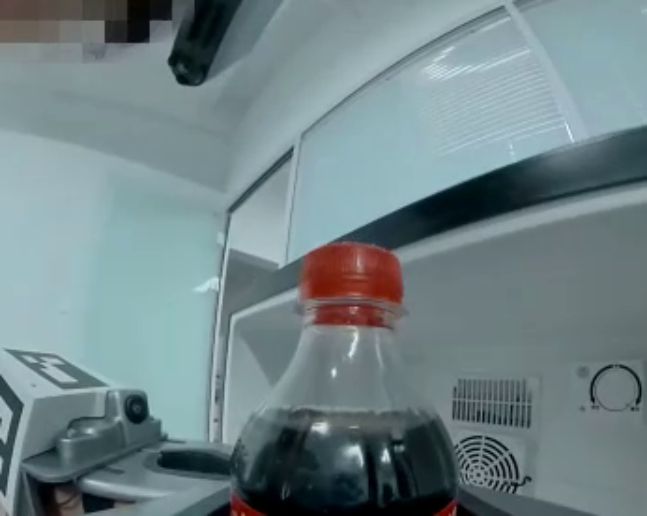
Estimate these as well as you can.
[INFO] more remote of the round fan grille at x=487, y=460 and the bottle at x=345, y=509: round fan grille
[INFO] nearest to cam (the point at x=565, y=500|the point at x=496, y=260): point at x=496, y=260
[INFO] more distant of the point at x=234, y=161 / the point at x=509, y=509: point at x=234, y=161
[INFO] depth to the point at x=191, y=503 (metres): 0.061
